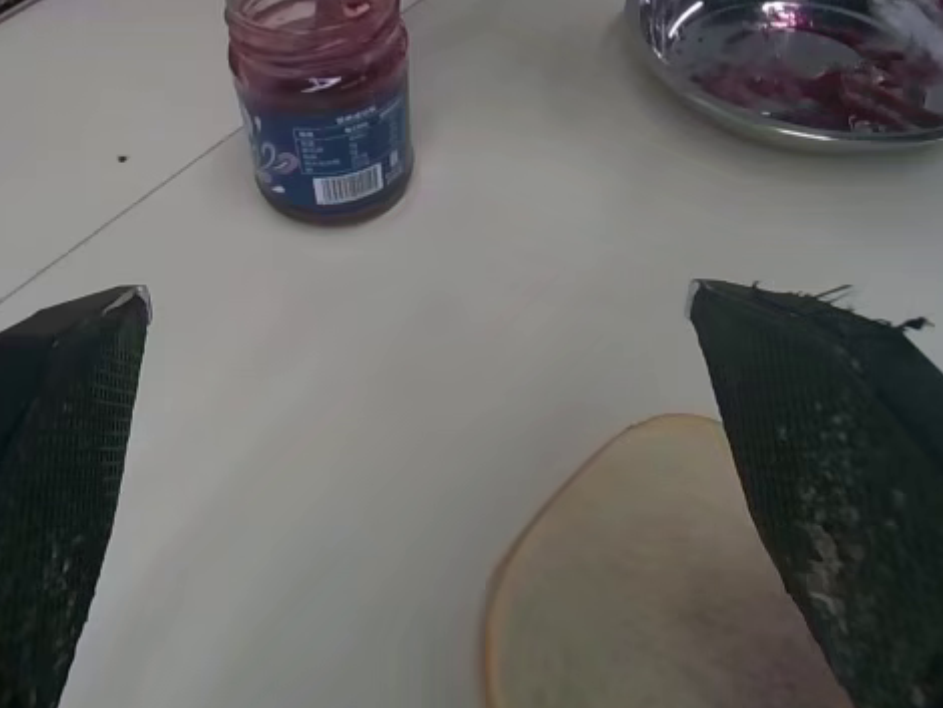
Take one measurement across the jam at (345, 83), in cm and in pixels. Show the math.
Actual size ≈ 5.4 cm
Edge pixels: (234, 89), (407, 80)
Apparent size = √((407 − 234)² + (89 − 80)²) = 173 px
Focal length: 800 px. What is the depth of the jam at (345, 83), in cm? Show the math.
Depth = focal length × actual size ÷ apparent size = 800 × 5.4 ÷ 173 = 25.0 cm
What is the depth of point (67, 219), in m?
0.294
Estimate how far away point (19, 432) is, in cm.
6.5
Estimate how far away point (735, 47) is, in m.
0.321
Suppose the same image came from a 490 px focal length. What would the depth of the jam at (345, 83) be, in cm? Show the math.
Depth = focal length × actual size ÷ apparent size = 490 × 5.4 ÷ 173 = 15.3 cm
